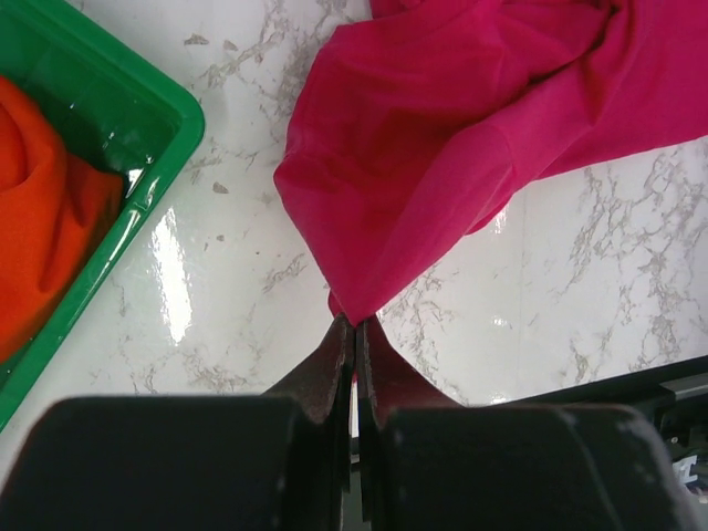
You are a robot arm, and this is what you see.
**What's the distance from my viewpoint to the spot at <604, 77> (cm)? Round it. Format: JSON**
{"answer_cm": 31}

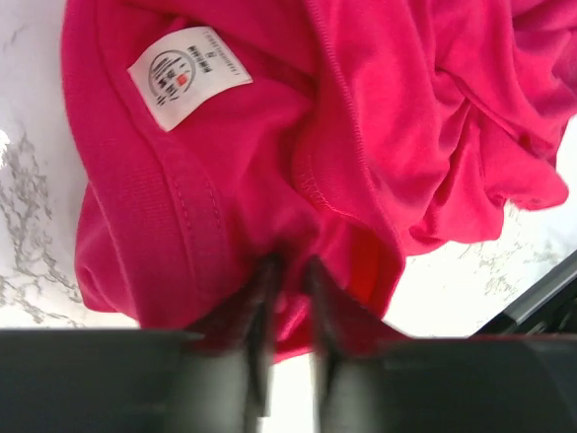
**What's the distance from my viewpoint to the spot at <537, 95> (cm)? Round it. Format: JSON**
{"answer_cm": 19}

